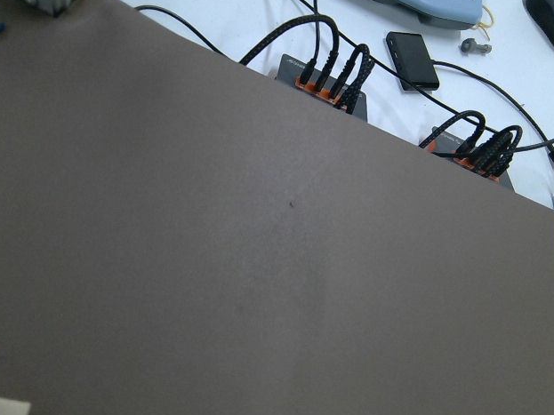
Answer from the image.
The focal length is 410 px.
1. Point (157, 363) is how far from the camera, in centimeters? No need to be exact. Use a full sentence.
Relative to the camera, point (157, 363) sits at a depth of 19 centimeters.
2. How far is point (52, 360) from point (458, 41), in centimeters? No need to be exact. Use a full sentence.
Point (52, 360) and point (458, 41) sit about 54 centimeters from each other.
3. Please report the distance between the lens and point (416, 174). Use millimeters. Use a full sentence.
Point (416, 174) lies at roughly 285 millimeters from the camera.
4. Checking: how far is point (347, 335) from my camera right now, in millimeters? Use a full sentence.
In this image, the depth of point (347, 335) is roughly 229 millimeters.
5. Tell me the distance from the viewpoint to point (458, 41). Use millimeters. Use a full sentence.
From where the picture was taken, point (458, 41) is about 515 millimeters away.
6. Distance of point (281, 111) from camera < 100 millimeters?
No.
